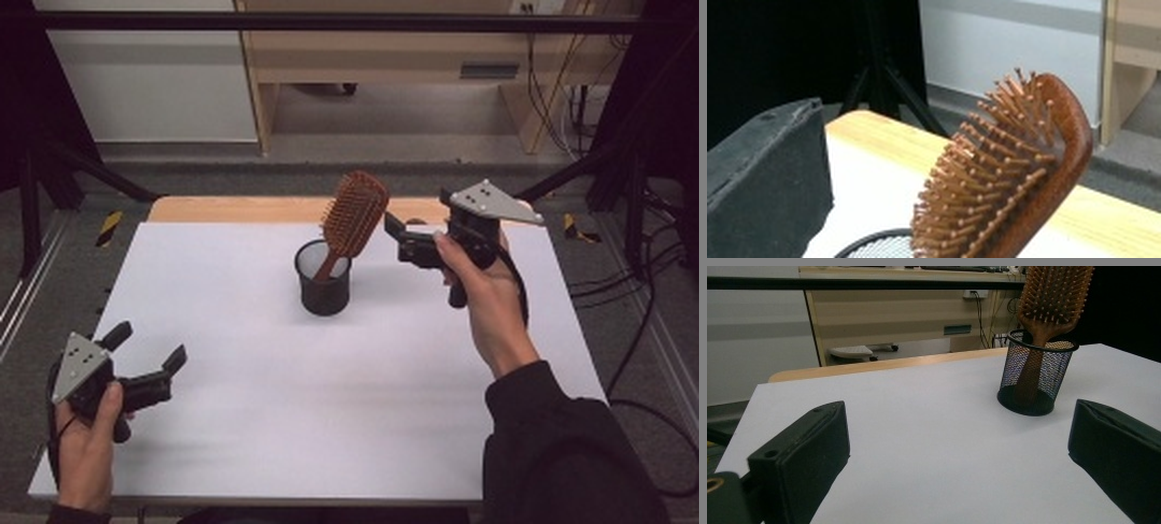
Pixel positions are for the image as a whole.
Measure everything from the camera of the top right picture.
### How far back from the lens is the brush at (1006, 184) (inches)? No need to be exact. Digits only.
8

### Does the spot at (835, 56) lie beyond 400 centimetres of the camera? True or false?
false

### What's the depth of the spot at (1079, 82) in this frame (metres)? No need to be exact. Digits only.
1.50

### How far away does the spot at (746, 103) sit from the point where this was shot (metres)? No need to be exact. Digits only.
1.53

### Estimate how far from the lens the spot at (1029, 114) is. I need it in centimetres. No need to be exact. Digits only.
21

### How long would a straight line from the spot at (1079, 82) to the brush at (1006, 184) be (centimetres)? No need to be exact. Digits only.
138

